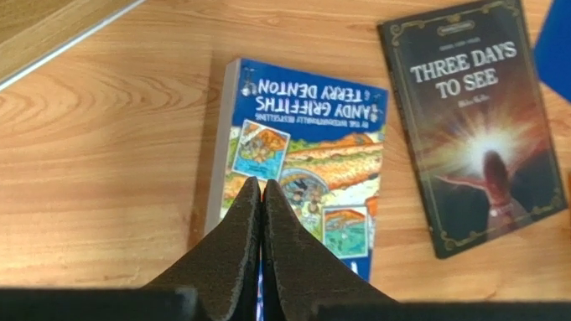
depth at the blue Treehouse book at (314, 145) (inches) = 16.2
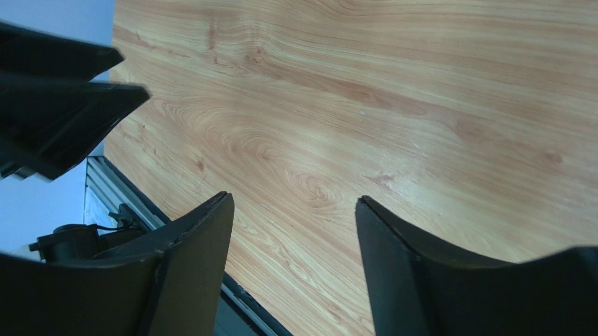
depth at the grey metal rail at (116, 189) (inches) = 23.9
